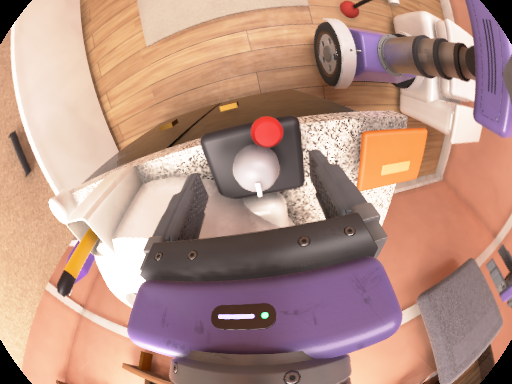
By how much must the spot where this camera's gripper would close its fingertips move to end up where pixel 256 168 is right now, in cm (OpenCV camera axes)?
(0.1, -0.9, 2.7)

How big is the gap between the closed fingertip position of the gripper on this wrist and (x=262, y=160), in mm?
33

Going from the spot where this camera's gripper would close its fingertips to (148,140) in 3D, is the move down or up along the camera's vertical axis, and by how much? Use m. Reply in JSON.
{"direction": "up", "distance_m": 0.154}

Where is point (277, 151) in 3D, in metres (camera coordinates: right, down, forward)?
(0.025, -0.047, 0.202)

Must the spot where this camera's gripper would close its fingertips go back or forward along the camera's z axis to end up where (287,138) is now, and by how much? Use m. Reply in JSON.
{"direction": "forward", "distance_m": 0.039}

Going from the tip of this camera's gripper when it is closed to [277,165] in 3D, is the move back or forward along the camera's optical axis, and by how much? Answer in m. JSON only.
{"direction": "forward", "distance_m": 0.040}

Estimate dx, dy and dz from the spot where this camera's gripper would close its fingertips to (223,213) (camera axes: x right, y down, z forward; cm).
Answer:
(-3.9, 4.1, 6.3)

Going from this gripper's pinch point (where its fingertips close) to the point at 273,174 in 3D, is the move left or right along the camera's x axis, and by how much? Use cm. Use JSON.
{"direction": "right", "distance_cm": 1.9}

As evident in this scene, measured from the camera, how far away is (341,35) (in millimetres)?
438

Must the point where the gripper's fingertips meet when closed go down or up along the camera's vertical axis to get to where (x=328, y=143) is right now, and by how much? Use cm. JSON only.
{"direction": "up", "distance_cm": 5.4}

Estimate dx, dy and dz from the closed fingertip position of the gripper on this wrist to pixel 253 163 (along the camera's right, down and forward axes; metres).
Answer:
(-0.002, -0.014, 0.026)

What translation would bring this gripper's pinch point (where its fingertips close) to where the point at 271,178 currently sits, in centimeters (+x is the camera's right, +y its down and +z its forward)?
(1.7, 0.1, 3.5)

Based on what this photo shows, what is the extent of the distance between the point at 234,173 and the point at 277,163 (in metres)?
0.049

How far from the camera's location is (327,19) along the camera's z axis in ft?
1.461

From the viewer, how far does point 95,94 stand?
0.717 meters

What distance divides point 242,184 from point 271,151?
1.92 inches

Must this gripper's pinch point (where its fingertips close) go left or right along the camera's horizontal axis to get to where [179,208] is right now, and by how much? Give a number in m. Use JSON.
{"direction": "left", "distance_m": 0.050}

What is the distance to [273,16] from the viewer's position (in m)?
0.617

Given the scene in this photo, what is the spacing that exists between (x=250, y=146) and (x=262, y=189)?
49 mm

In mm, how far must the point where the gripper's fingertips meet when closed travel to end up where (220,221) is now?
83
